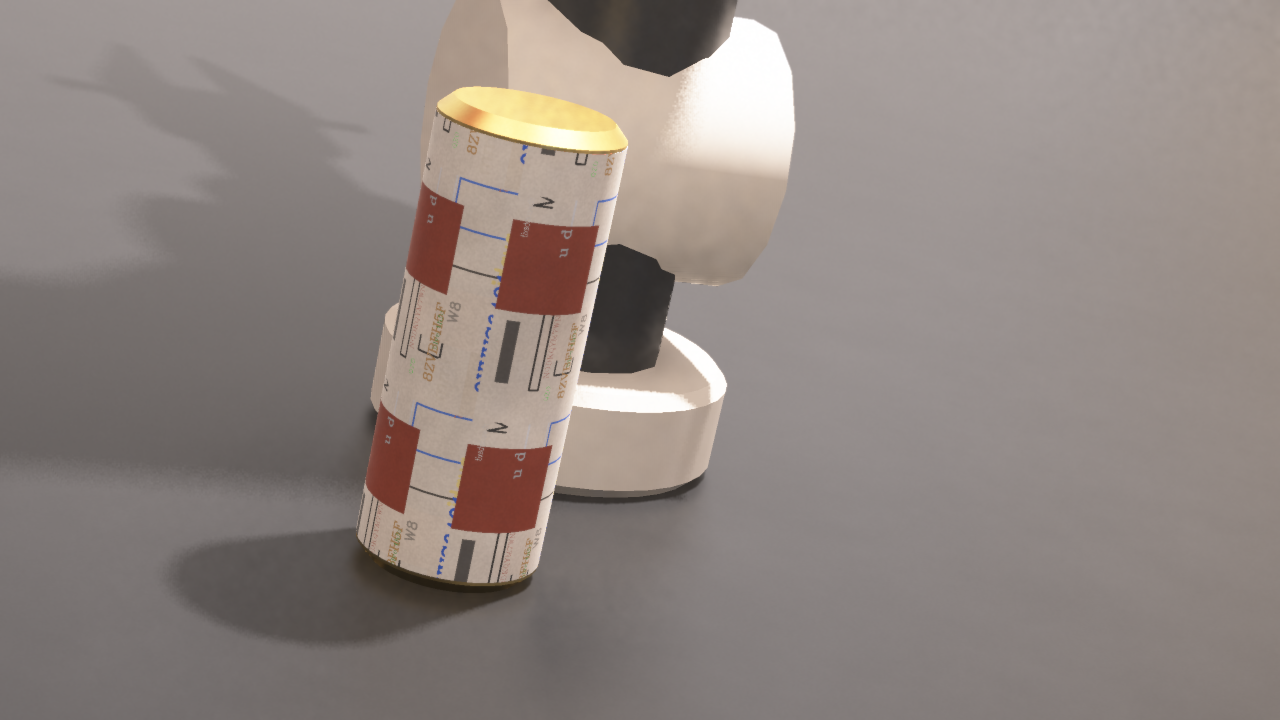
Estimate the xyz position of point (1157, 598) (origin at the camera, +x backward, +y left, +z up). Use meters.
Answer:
(-0.773, -0.171, -0.079)

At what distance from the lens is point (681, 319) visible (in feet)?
3.224

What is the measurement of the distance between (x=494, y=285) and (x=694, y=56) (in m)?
0.149

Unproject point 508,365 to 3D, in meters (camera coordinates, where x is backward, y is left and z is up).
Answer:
(-0.631, 0.035, -0.001)

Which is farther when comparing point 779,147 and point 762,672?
point 779,147

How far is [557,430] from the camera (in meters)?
0.651

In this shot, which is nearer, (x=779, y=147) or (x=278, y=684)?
(x=278, y=684)

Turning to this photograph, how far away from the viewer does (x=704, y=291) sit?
103.6 centimetres

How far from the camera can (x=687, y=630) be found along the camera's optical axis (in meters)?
0.663

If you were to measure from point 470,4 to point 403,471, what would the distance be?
18.3 cm

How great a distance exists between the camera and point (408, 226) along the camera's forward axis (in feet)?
3.396

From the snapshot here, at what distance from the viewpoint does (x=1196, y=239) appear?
140.9 cm

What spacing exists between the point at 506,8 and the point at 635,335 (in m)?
0.115

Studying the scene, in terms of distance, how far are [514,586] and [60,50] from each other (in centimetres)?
66.9

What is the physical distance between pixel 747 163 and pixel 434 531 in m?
0.173

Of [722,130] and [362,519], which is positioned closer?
[362,519]

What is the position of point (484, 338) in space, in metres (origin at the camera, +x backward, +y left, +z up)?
(-0.628, 0.042, 0.006)

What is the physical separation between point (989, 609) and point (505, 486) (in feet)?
0.574

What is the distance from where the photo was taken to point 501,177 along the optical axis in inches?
24.26

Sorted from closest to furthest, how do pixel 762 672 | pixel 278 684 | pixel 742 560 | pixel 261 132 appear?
pixel 278 684, pixel 762 672, pixel 742 560, pixel 261 132

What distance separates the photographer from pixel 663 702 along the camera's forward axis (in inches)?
24.13

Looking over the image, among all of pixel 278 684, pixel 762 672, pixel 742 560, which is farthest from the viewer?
pixel 742 560

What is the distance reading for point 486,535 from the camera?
25.44 inches
